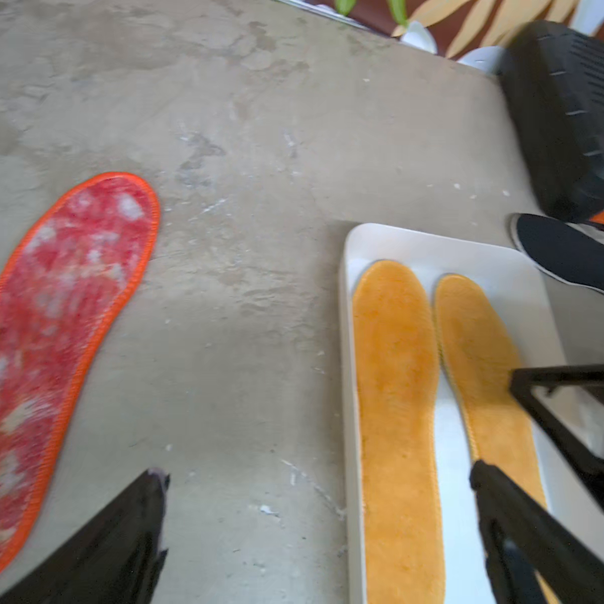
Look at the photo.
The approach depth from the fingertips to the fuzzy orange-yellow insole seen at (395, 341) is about 0.156 metres.
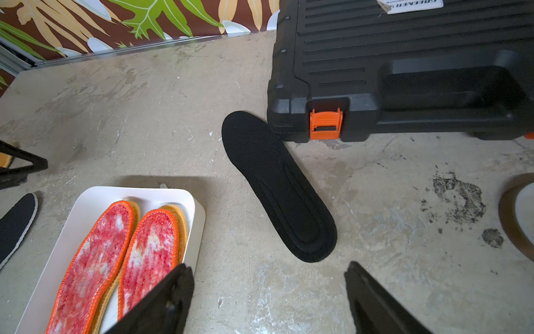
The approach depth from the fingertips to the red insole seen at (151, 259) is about 0.095 metres.
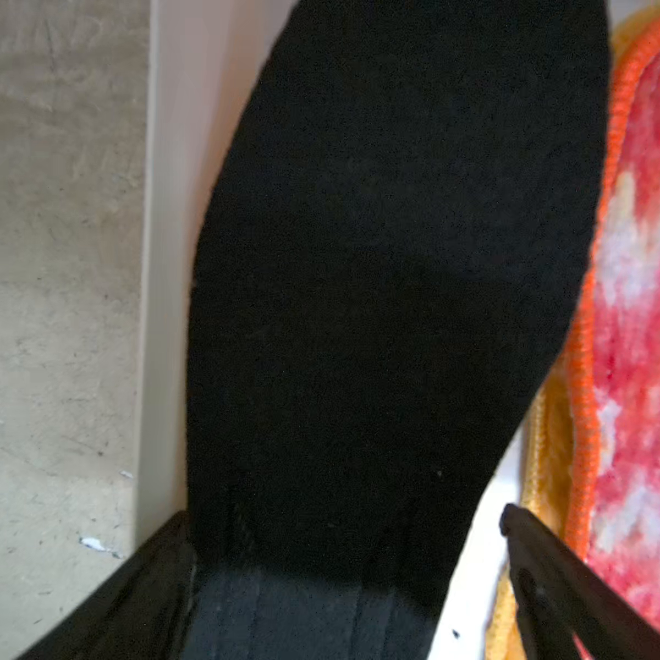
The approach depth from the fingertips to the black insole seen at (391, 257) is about 0.014 metres.
